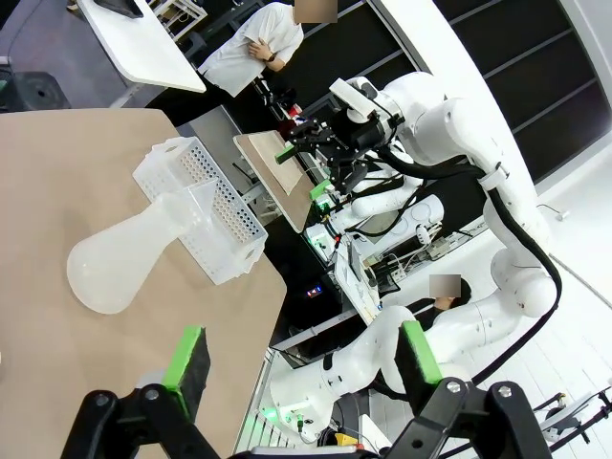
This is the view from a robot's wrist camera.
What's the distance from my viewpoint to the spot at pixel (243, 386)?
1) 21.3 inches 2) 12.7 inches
1
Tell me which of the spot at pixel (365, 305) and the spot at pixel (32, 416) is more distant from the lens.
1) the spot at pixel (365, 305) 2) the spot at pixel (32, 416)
1
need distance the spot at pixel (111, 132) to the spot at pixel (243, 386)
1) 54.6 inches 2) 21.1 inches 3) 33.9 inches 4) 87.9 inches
2
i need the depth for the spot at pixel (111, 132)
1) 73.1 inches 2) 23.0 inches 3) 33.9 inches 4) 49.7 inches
2
